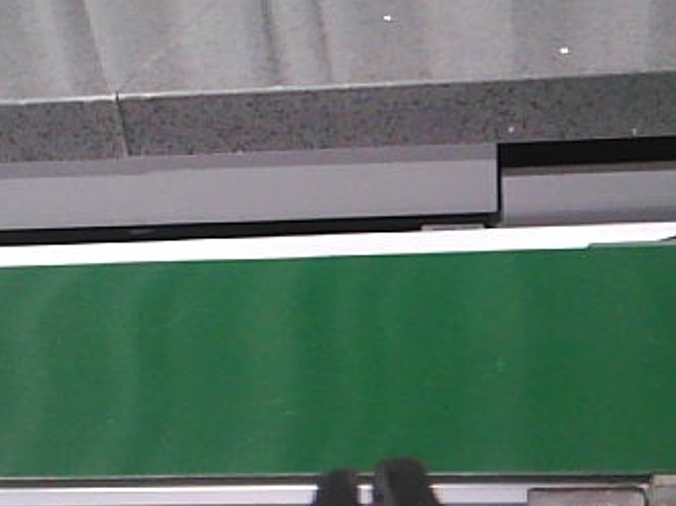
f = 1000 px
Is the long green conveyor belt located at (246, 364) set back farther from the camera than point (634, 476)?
yes
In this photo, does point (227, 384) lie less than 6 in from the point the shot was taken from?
no
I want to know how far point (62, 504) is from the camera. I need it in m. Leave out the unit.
0.316
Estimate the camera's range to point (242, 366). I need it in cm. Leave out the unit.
36.0
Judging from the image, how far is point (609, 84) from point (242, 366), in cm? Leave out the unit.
29.6
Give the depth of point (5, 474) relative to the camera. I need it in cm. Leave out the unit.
32.1
